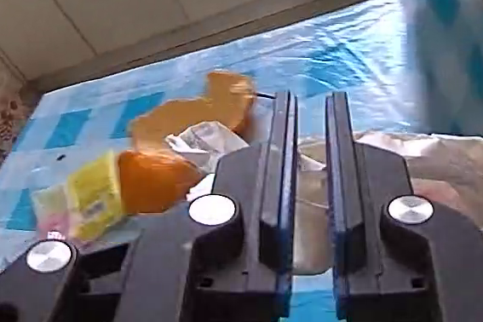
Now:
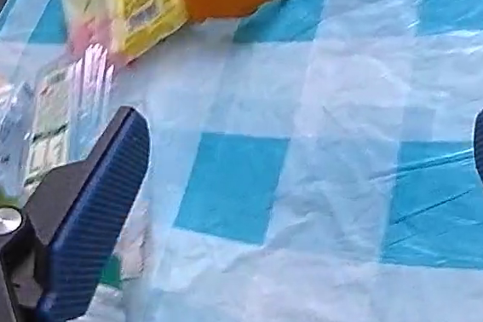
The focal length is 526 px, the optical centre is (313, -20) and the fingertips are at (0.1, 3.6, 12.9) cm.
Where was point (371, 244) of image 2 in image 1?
out of view
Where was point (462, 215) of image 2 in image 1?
out of view
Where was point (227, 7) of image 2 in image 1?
[151, 204]
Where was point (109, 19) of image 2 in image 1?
[68, 212]
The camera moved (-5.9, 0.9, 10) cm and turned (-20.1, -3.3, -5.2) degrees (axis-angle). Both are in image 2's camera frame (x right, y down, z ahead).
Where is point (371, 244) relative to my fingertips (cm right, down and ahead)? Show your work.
In image 1: out of view, so can't triangulate
Depth by eye ~ 19.5 cm
Right of the camera ~ 2.4 cm
Down from the camera ~ 10.8 cm
From the fingertips = (right, down, depth) - fingertips = (2.4, 10.8, 19.5) - (0.1, 3.6, 12.9) = (2.3, 7.2, 6.6) cm
Between the fingers? no
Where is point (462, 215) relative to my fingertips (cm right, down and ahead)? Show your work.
In image 1: out of view, so can't triangulate
Depth by eye ~ 18.7 cm
Right of the camera ~ 5.9 cm
Down from the camera ~ 9.3 cm
From the fingertips = (right, down, depth) - fingertips = (5.9, 9.3, 18.7) - (0.1, 3.6, 12.9) = (5.8, 5.7, 5.8) cm
Between the fingers? no
